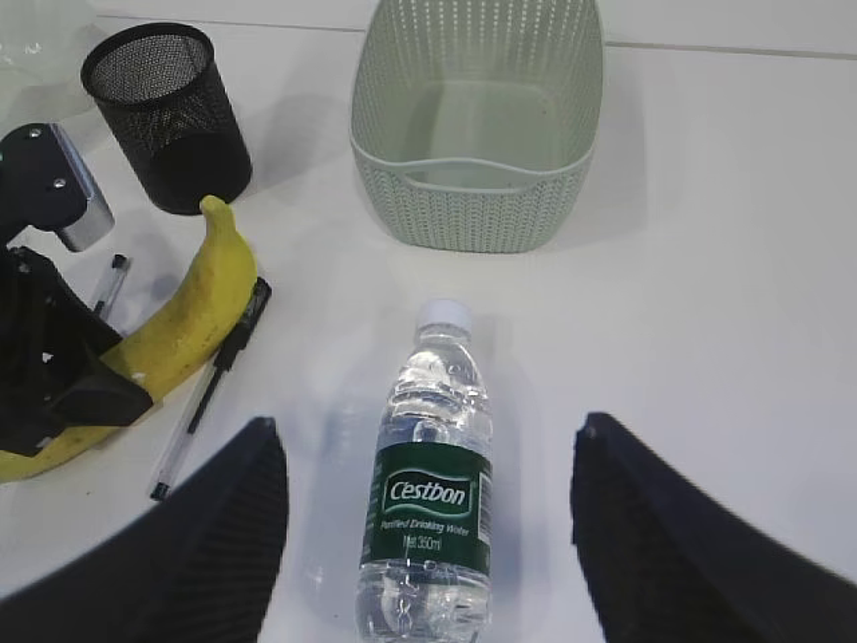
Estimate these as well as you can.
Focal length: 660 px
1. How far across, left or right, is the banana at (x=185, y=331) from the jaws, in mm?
left by 134 mm
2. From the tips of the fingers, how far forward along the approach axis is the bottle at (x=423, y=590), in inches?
4.2 in
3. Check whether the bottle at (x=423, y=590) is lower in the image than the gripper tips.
yes
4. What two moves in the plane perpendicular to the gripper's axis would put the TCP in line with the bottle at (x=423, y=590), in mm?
right by 1 mm, then down by 158 mm
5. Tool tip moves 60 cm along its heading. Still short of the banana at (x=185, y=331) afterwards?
no
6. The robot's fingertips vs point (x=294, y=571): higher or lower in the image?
higher
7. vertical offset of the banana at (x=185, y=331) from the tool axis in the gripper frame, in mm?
down by 102 mm
